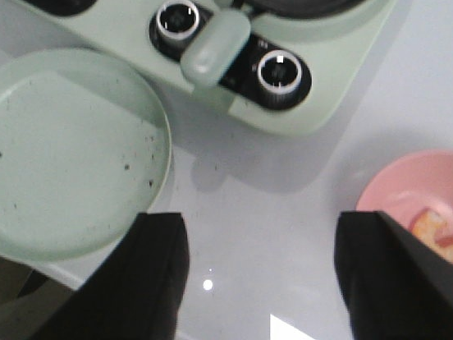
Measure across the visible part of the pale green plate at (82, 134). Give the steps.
Actual span ≈ 17.2 cm
Edges: (81, 49), (81, 254)
Span in pixels = 254 - 49 = 205 px
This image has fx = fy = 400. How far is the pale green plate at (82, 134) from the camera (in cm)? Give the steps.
Distance from the camera = focal length · actual span / span in pixels = 400 · 17.2 / 205 = 33.6 cm
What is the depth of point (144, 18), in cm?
31.6
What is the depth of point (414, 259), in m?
0.082
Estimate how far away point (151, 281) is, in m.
0.081
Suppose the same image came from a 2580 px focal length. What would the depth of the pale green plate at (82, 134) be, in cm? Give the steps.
Distance from the camera = focal length · actual span / span in pixels = 2580 · 17.2 / 205 = 216.5 cm
